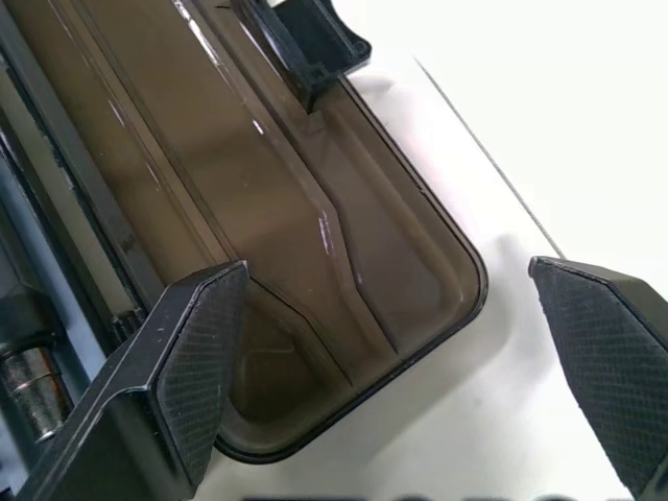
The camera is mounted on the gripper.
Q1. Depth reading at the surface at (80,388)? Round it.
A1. 9 centimetres

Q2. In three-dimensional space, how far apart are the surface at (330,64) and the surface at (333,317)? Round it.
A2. 8 centimetres

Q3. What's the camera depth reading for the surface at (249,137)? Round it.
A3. 12 centimetres

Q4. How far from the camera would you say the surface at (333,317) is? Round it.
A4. 11 centimetres

